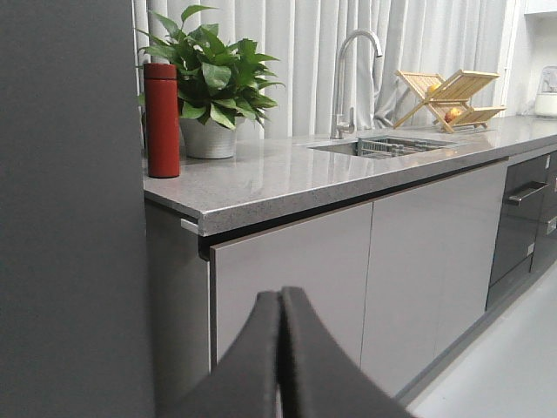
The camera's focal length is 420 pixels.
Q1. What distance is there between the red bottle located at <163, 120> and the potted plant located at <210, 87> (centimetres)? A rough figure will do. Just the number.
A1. 21

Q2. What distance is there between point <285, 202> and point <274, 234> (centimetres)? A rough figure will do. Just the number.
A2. 7

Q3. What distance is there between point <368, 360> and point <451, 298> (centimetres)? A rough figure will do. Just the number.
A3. 53

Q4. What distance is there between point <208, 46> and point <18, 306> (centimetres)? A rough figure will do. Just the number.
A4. 85

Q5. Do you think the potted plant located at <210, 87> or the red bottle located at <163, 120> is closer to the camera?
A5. red bottle

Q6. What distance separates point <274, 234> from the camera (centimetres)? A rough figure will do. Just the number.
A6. 83

